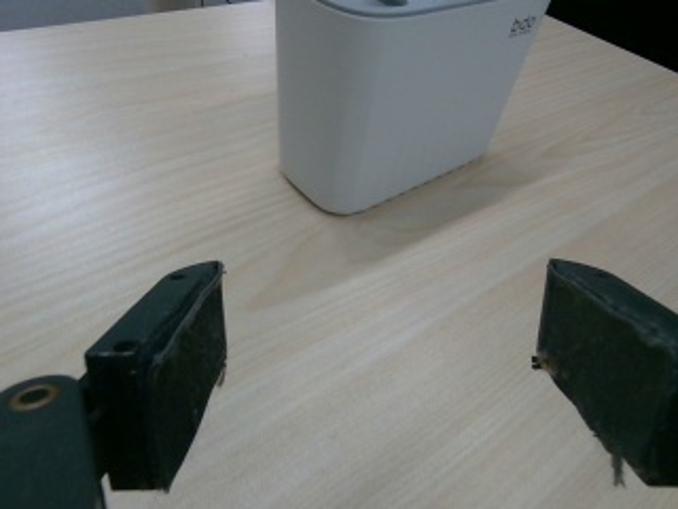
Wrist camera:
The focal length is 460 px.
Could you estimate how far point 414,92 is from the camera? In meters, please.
0.218m
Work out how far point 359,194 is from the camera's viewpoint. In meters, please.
0.248m
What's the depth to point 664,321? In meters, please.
0.071m
